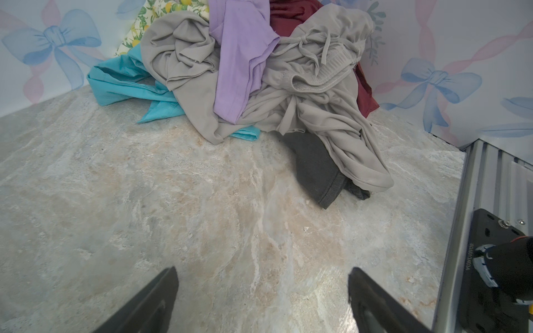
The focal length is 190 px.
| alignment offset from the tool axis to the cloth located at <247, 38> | left 2.3 centimetres, up 13.6 centimetres |
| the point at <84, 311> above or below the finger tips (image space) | below |
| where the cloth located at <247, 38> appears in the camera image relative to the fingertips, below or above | above |
